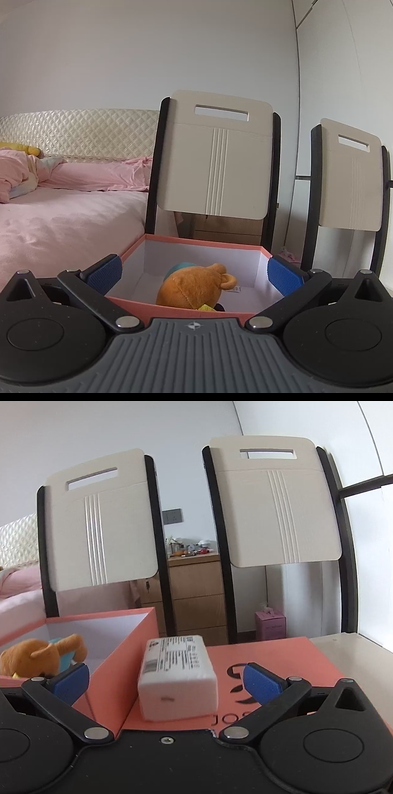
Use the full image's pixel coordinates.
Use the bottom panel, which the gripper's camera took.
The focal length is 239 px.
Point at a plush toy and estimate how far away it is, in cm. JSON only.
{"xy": [37, 657], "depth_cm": 29.0}
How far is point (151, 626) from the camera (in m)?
0.448
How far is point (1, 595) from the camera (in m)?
0.981
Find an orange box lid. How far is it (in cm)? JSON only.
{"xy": [287, 666], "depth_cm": 32.8}
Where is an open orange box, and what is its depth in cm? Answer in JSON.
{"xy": [130, 647], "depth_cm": 32.2}
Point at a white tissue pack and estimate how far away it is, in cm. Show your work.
Pixel: (176, 673)
Endpoints: (137, 682), (216, 674)
Span in pixels = √((216 − 137)² + (682 − 674)²) = 79 px
Real span ≈ 8.4 cm
Depth = focal length × real span / span in pixels = 239 × 8.4 / 79 = 25.4 cm
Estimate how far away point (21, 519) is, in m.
1.320
